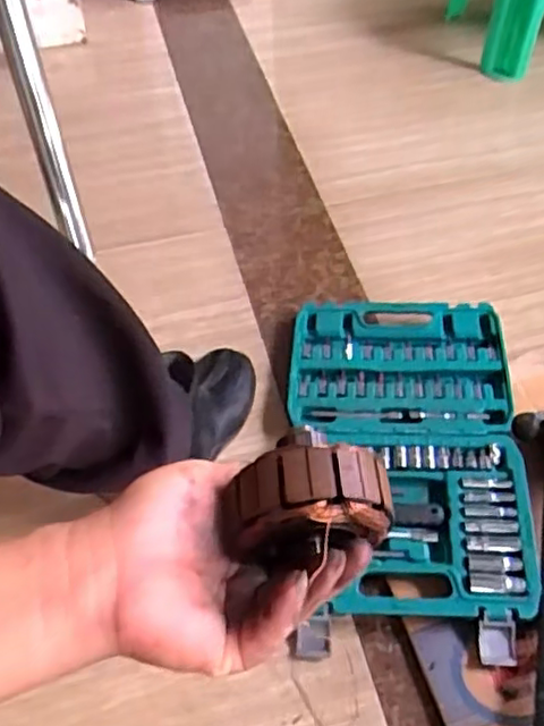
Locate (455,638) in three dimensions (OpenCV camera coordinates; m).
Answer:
(0.170, 0.255, 0.653)

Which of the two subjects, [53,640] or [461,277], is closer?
[53,640]

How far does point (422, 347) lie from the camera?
868 millimetres

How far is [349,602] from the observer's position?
663 millimetres

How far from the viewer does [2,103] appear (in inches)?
49.83

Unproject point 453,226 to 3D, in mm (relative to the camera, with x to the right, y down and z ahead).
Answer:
(272, -204, 1048)

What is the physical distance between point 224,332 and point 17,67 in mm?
382

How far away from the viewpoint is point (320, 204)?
1081 millimetres

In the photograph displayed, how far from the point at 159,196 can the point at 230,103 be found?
0.917 ft

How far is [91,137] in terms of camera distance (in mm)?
1203

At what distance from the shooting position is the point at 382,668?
0.66 meters

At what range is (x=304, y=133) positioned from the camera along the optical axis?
1.20 m

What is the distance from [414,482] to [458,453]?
0.193 ft

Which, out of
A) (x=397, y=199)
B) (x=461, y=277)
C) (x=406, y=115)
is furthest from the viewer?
(x=406, y=115)

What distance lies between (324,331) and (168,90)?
0.66 meters

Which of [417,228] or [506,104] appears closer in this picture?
[417,228]

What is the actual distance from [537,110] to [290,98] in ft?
1.49

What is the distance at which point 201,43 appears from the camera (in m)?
1.35

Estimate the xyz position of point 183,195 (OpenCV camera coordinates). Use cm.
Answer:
(-13.7, -26.0, 111.7)

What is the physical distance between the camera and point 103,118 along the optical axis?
1239 millimetres

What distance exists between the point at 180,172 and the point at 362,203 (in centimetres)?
29.6

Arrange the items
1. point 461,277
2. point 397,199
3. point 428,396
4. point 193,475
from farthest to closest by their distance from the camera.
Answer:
point 397,199 > point 461,277 > point 428,396 > point 193,475

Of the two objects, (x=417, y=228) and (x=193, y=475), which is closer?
(x=193, y=475)
